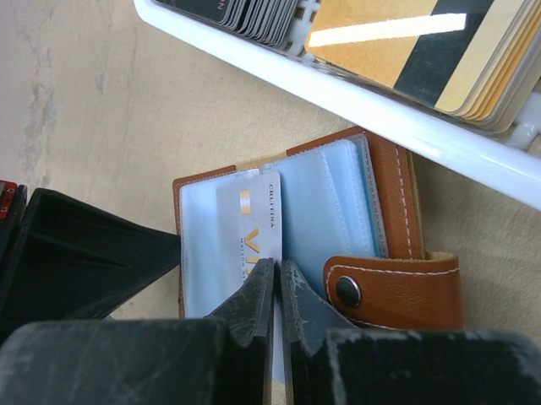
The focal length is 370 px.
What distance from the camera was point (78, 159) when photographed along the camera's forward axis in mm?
328

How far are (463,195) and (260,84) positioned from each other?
0.347ft

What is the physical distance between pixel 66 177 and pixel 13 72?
0.209 metres

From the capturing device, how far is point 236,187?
0.575 ft

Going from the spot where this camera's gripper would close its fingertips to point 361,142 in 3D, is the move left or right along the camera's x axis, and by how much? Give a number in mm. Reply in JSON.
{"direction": "right", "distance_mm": 26}

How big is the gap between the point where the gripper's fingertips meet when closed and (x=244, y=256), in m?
0.027

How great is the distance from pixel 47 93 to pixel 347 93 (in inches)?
14.84

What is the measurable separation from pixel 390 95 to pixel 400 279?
0.168 feet

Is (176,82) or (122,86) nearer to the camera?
(176,82)

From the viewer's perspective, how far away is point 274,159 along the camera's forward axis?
17.1 cm

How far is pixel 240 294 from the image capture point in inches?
3.98

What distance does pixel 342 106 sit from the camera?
0.329 feet

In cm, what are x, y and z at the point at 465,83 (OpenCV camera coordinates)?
(4.7, -2.9, 8.6)

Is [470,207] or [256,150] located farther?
[256,150]

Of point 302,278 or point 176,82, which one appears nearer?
point 302,278

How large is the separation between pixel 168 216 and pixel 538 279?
0.194m

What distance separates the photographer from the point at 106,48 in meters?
0.287

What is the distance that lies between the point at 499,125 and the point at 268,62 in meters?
0.070

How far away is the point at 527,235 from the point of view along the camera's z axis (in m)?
0.106

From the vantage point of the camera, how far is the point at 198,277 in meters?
0.202

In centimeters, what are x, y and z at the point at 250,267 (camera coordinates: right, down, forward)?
(-0.9, 3.0, 16.6)

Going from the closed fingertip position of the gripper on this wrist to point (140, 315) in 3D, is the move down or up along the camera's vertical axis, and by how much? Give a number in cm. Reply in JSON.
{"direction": "down", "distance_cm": 5.2}

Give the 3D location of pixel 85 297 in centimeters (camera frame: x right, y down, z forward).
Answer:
(-8.4, 4.3, 16.9)

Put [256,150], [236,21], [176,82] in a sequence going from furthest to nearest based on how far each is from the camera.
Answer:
1. [176,82]
2. [256,150]
3. [236,21]

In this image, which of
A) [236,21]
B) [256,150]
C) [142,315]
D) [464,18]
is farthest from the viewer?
[142,315]

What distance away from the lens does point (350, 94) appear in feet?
0.326

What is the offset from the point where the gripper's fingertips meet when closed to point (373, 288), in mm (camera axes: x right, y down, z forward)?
(26, -3, -42)
